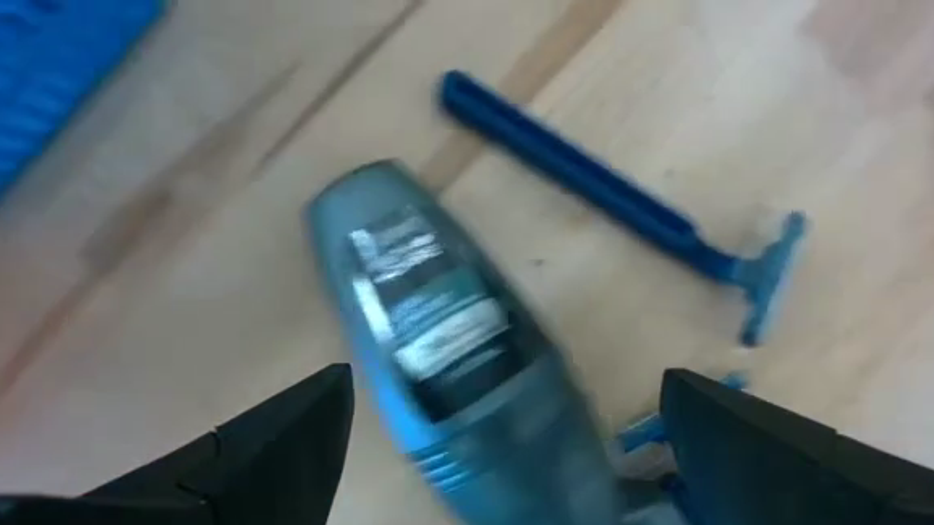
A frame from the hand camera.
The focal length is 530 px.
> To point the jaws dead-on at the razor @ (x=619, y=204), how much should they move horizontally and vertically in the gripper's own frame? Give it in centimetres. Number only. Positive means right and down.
3.6, -2.8
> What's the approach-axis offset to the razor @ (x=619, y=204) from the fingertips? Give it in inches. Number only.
2.3
